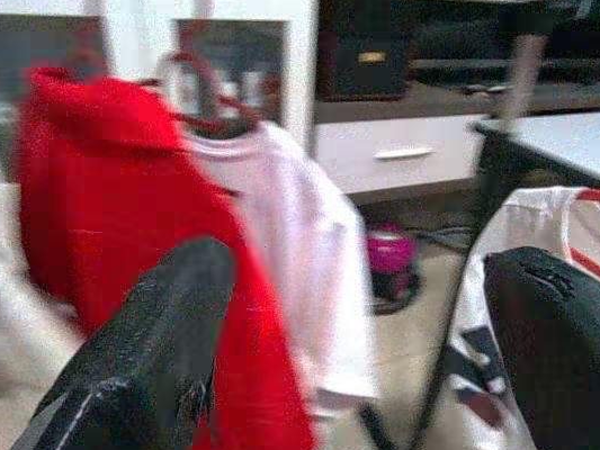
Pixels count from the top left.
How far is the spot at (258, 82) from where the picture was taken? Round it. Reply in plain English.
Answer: 43 inches from the camera.
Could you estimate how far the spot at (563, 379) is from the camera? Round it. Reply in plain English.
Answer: About 3 inches from the camera.
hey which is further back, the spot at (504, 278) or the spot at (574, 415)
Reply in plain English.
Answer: That would be the spot at (504, 278).
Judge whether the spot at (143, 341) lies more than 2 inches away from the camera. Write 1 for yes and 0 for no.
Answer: 1
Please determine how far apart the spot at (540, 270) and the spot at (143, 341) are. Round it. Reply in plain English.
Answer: 3 inches
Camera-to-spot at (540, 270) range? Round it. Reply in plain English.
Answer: Looks like 3 inches.
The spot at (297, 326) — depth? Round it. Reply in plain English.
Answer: Looks like 15 inches.
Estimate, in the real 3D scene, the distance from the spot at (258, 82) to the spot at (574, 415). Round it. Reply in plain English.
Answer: Looks like 43 inches.
